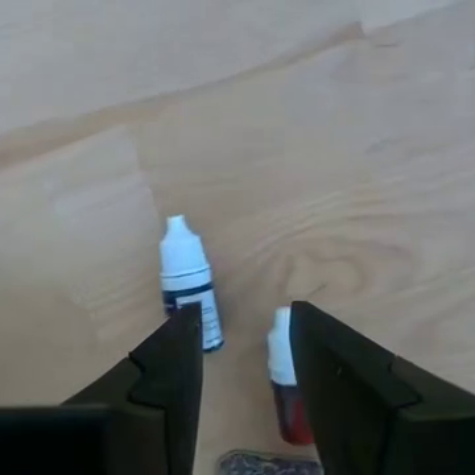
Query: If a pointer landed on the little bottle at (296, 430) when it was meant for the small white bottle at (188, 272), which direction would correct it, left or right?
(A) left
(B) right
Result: A
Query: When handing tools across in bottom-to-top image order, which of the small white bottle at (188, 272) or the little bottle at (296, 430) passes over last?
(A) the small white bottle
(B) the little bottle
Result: A
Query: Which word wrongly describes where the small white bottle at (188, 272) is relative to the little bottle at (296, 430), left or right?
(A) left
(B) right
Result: B
